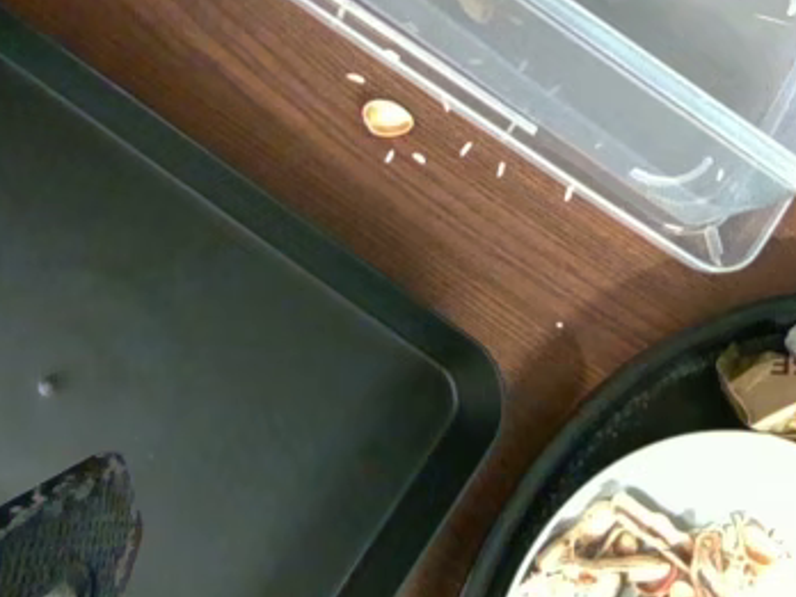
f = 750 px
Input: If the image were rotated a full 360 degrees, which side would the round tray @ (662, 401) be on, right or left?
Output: right
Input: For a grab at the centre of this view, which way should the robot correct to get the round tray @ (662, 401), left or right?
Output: right
